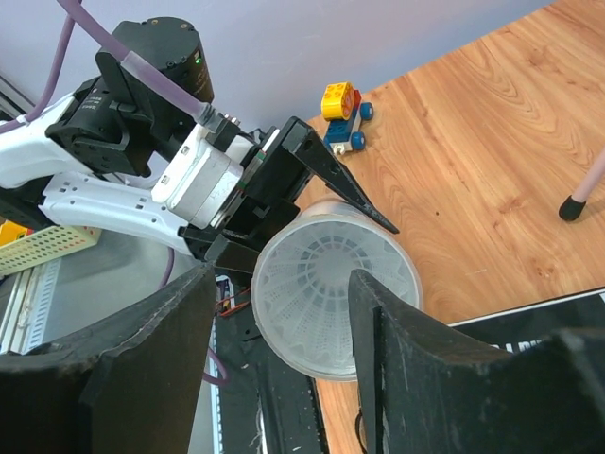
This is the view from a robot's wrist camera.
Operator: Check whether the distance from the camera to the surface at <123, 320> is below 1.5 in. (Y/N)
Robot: N
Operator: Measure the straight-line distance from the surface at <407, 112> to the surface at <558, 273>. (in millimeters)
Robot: 331 mm
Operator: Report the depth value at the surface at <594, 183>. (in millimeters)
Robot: 412 mm
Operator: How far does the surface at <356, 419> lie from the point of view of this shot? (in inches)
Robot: 16.3 in
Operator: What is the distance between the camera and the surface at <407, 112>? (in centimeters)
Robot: 64.0 cm
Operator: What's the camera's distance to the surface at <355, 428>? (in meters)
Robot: 0.415 m
